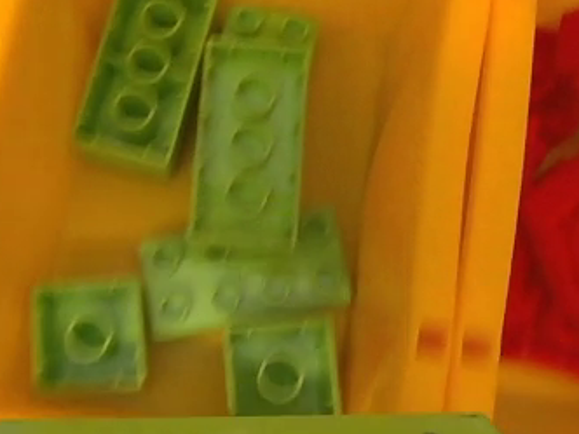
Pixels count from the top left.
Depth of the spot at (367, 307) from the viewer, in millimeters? 196 millimetres.
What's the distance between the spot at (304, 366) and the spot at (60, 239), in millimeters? 90 millimetres.
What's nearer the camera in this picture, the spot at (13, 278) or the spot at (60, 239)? The spot at (13, 278).
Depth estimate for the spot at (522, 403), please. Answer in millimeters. 222 millimetres.
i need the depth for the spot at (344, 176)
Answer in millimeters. 234 millimetres.
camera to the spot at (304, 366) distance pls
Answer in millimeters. 196 millimetres.
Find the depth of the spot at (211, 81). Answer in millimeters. 216 millimetres.
